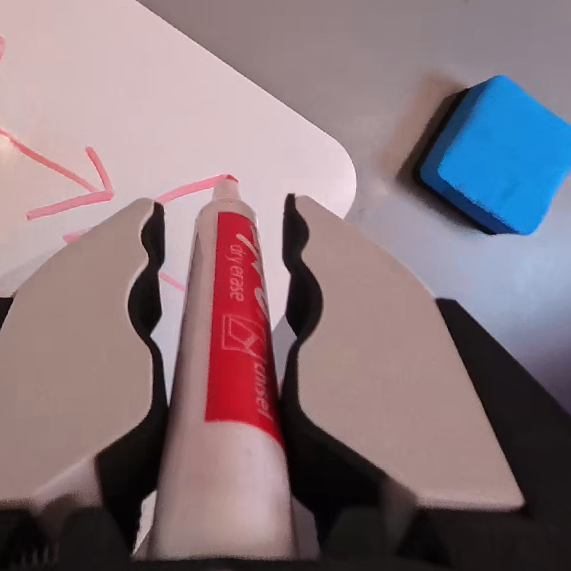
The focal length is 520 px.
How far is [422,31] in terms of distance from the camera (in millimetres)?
228

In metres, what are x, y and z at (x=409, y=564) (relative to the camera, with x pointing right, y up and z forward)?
(0.012, -0.027, 0.057)

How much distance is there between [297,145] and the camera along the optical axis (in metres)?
0.22

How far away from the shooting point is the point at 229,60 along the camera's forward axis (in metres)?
0.21

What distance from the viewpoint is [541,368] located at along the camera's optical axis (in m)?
0.25

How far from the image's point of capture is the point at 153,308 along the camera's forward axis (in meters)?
0.10

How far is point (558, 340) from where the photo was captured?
0.836ft

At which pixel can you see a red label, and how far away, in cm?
[232,344], 8.8 cm

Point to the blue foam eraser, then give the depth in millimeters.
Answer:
[502,154], 219 millimeters

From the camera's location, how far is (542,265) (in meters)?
0.25

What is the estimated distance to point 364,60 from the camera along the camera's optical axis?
0.22 metres
